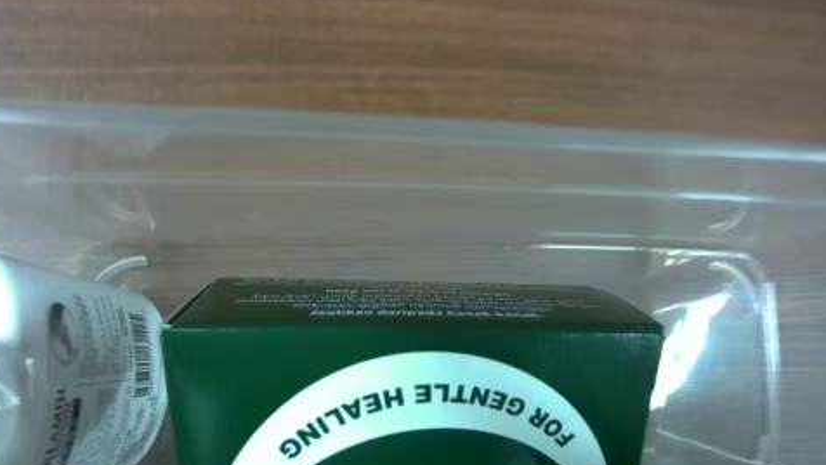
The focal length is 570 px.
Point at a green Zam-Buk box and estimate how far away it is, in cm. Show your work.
Pixel: (410, 415)
Edges: (178, 445), (641, 449)
Apparent size = √((641 - 178)² + (449 - 445)²) = 463 px
Real size ≈ 6.1 cm
Depth = focal length × real size / apparent size = 570 × 6.1 / 463 = 7.5 cm
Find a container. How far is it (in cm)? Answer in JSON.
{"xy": [757, 240], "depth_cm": 26.0}
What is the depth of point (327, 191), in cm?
22.5
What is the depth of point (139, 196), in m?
0.212
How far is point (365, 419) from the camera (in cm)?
7.0
